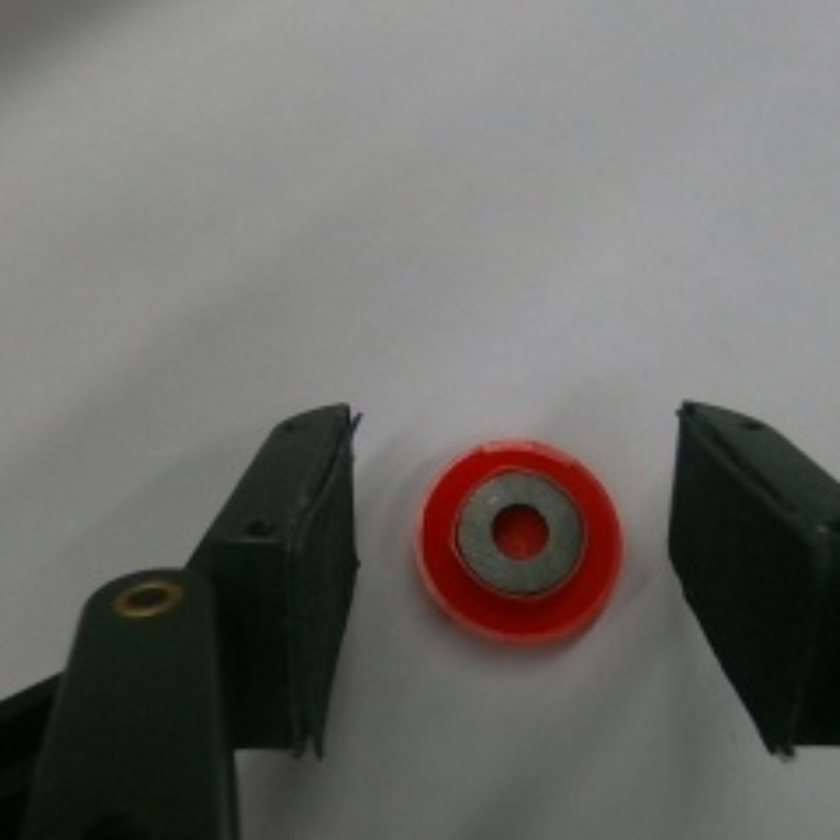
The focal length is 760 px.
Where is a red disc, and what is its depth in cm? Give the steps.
Position in the image: (523, 621)
Opposite edges: (418, 542), (621, 542)
Apparent span = 621 − 418 = 203 px
True span ≈ 2.9 cm
Depth = focal length × true span ÷ apparent span = 760 × 2.9 ÷ 203 = 10.9 cm
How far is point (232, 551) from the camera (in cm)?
6.7
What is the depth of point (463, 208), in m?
0.138
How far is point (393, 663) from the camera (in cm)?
10.6
